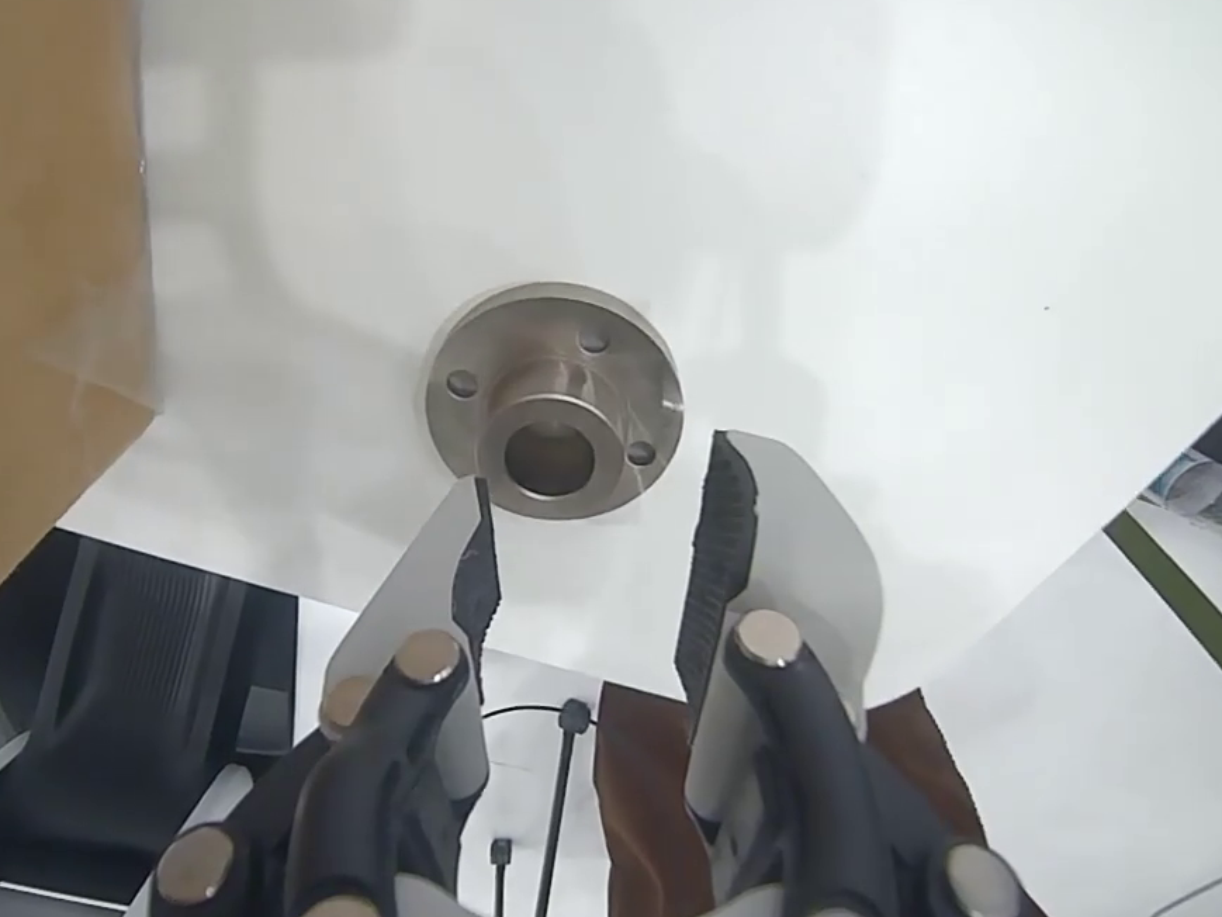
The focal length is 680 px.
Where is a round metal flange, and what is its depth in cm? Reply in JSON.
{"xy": [551, 393], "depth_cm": 13.0}
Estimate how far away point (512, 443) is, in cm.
13.6
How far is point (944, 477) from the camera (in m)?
0.16
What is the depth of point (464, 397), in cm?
14.6
